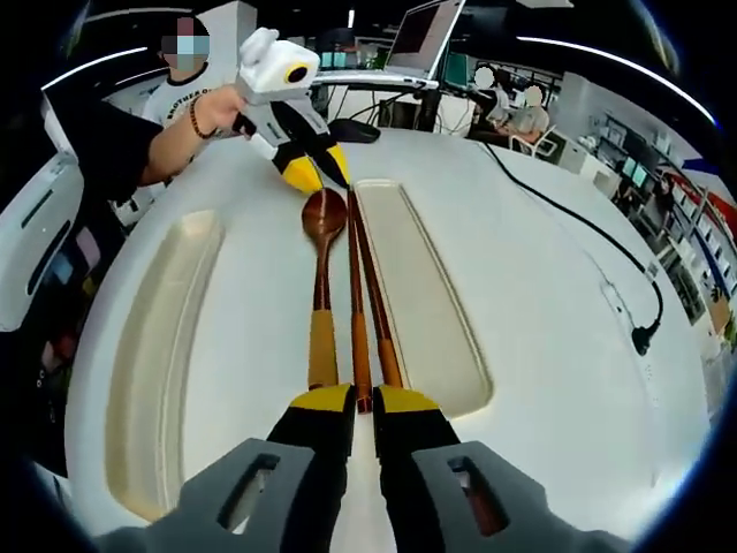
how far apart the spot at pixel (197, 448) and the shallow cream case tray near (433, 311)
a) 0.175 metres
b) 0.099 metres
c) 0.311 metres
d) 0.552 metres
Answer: a
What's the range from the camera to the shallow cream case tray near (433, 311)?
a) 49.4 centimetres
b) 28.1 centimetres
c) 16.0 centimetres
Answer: c
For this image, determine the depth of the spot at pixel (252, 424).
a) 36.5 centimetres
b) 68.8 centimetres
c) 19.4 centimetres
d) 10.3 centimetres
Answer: d
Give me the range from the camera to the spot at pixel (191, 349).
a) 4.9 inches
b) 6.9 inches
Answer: a
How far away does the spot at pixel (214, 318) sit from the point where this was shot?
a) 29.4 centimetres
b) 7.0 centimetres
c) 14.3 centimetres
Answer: c
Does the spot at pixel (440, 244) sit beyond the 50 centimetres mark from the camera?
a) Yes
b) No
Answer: b
